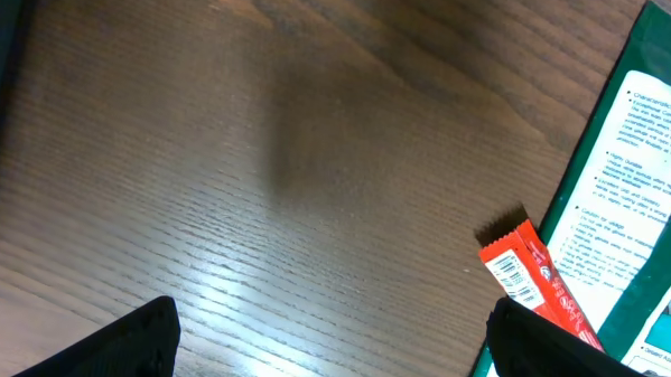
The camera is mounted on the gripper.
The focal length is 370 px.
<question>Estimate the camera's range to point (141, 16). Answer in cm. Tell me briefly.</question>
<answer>Depth: 18.1 cm.</answer>
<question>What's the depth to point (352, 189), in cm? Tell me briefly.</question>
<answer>Somewhere near 19.7 cm.</answer>
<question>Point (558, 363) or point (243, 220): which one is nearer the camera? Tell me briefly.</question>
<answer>It looks like point (558, 363) is nearer.</answer>
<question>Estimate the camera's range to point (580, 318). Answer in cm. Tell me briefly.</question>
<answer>It's about 19.5 cm away.</answer>
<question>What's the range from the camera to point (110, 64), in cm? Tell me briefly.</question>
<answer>I'd estimate 18.3 cm.</answer>
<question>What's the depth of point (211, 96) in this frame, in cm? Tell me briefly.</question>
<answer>Point (211, 96) sits about 18.8 cm away.</answer>
